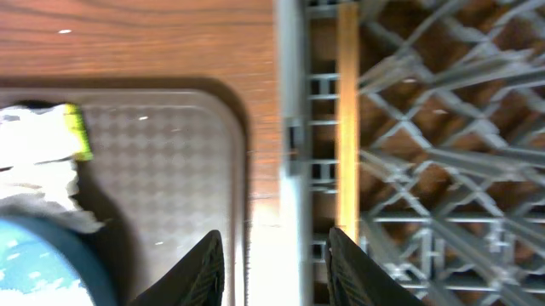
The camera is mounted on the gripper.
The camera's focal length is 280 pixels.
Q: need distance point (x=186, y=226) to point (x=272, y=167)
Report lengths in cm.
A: 9.7
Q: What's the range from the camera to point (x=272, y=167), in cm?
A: 23.9
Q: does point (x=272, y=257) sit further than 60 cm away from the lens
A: No.
